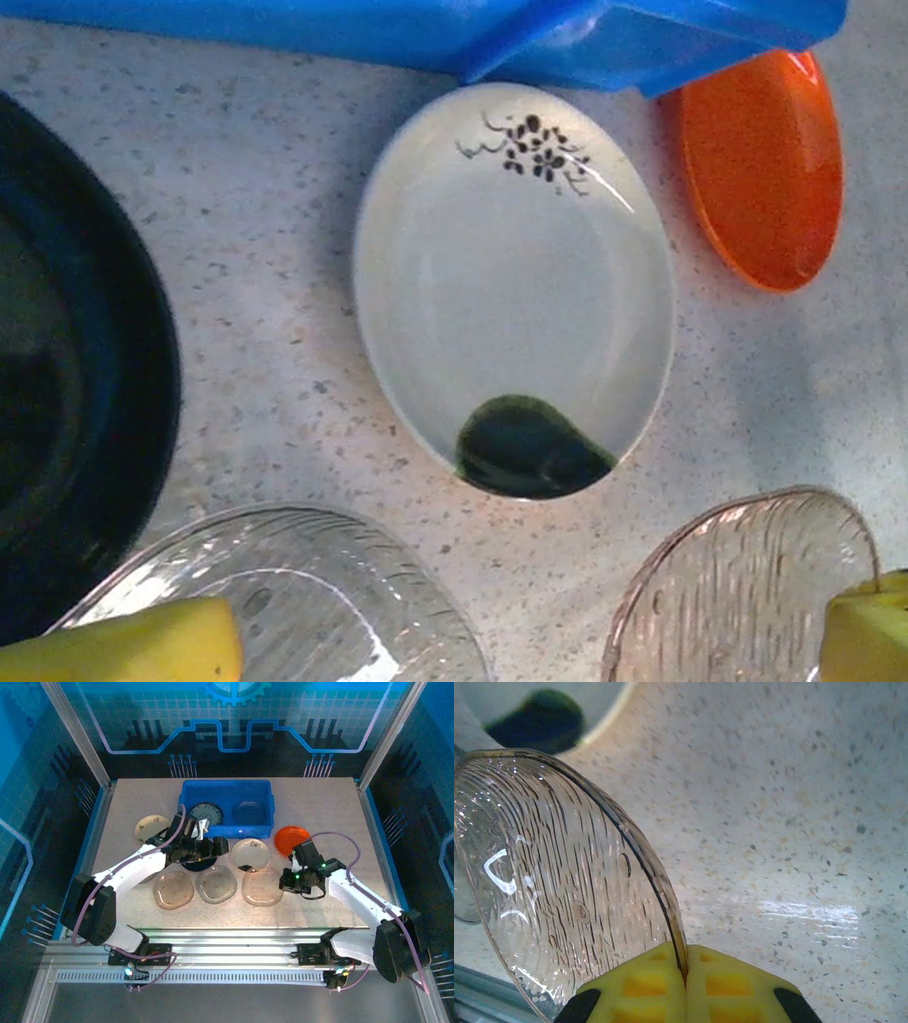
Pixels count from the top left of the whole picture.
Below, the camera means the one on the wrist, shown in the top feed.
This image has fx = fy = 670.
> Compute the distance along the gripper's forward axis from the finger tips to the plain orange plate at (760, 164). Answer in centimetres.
31.4cm from the fingertips.
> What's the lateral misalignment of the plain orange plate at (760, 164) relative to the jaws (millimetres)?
It's 126mm right.
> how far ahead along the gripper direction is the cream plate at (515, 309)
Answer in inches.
Roughly 7.0in.
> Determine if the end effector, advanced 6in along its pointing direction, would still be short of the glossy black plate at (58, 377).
no
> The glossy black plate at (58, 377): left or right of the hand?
From what I can see, left.
